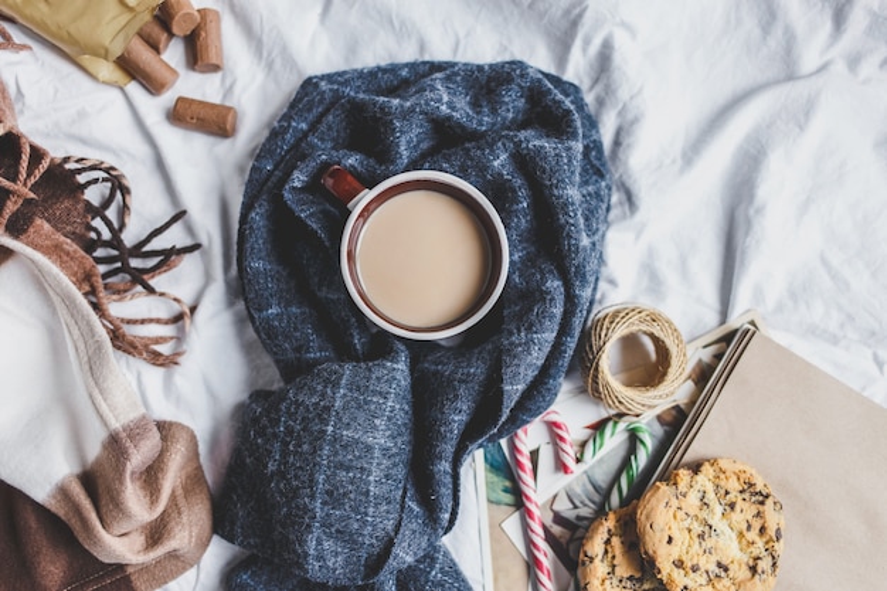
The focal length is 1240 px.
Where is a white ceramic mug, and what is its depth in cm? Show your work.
Pixel: (421, 251)
Edges: (329, 169), (488, 312)
Span in the image = sqrt((488 - 329)^2 + (312 - 169)^2) = 214 px
Real span: about 11.4 cm
Depth = focal length * real span / span in the image = 1240 * 11.4 / 214 = 66.1 cm
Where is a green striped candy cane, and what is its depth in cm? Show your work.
Pixel: (632, 461)
Edges: (619, 506), (624, 421)
Span in the image = sqrt((624 - 619)^2 + (506 - 421)^2) = 85 px
Real span: about 4.9 cm
Depth = focal length * real span / span in the image = 1240 * 4.9 / 85 = 71.5 cm
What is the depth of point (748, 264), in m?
0.722
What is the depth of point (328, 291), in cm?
69.6
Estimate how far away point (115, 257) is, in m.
0.715
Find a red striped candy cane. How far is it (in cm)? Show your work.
Pixel: (561, 440)
Edges: (550, 408), (571, 472)
Span in the image = sqrt((571 - 550)^2 + (472 - 408)^2) = 67 px
Real span: about 3.9 cm
Depth = focal length * real span / span in the image = 1240 * 3.9 / 67 = 72.2 cm
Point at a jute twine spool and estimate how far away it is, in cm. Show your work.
Pixel: (618, 330)
Edges: (629, 305), (636, 414)
Span in the image = sqrt((636 - 629)^2 + (414 - 305)^2) = 109 px
Real span: about 6.1 cm
Depth = focal length * real span / span in the image = 1240 * 6.1 / 109 = 69.4 cm
